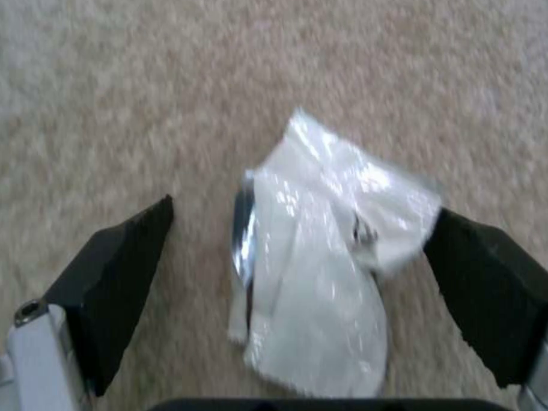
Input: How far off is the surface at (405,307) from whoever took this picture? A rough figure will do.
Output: 0.12 metres
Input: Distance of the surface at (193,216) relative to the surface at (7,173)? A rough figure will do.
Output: 0.08 metres
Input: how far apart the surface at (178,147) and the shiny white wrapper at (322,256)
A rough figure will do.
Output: 0.08 metres
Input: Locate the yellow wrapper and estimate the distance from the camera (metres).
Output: I don't see a yellow wrapper.
